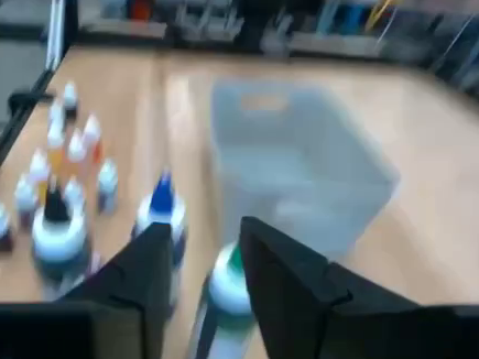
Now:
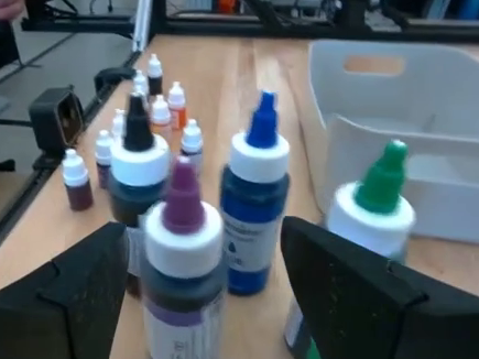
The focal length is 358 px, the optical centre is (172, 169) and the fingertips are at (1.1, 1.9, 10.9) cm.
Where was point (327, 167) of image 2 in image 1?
[223, 205]
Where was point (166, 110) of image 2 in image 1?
[82, 149]
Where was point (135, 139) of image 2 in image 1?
[52, 218]
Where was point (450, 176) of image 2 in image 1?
[309, 213]
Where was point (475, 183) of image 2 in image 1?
[326, 217]
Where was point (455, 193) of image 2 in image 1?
[313, 224]
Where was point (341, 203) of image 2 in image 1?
[217, 271]
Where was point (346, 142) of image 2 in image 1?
[234, 192]
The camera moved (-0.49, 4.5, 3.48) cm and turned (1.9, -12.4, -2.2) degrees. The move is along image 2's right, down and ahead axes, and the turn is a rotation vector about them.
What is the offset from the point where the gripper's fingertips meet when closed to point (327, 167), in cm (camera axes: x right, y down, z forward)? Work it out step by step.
Match in image 1: (223, 205)
Lens distortion: small
Corrected for the turn = (223, 205) rotated by (-1.9, 12.4, 2.2) degrees = (304, 223)
Disparity in y = 223 − 167 = 56 px
Pixels from centre = 223 − 169 = 54 px
Depth = (focal length × move down − pixels from centre × move ahead) / disparity = (358 × 4.5 − 54 × 3.48) / 56 = (1611 − 187.92) / 56 = 1423.08 / 56 = 25.4 cm
Right of the camera = (x − centre x) × depth / focal length = (327 − 172) × 25.4 / 358 = 11.0 cm
Down from the camera = (y − centre y) × depth / focal length = (167 − 169) × 25.4 / 358 = -0.1 cm
Offset = (right, down, depth) − fingertips = (11.0, -0.1, 25.4) − (1.1, 1.9, 10.9) = (9.9, -2.0, 14.5) cm
Between the fingers? no
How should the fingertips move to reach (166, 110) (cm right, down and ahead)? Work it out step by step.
Match in image 1: (82, 149)
Lens distortion: small
Corrected for the turn = (82, 149) rotated by (-1.9, 12.4, 2.2) degrees = (162, 159)
Disparity in y = 159 − 110 = 49 px
Pixels from centre = 159 − 169 = -10 px
Depth = (focal length × move down − pixels from centre × move ahead) / disparity = (358 × 4.5 − (-10) × 3.48) / 49 = (1611 − (-34.8)) / 49 = 1645.8 / 49 = 33.6 cm
Right of the camera = (x − centre x) × depth / focal length = (166 − 172) × 33.6 / 358 = -0.6 cm
Down from the camera = (y − centre y) × depth / focal length = (110 − 169) × 33.6 / 358 = -5.5 cm
Offset = (right, down, depth) − fingertips = (-0.6, -5.5, 33.6) − (1.1, 1.9, 10.9) = (-1.7, -7.4, 22.7) cm
Between the fingers? no
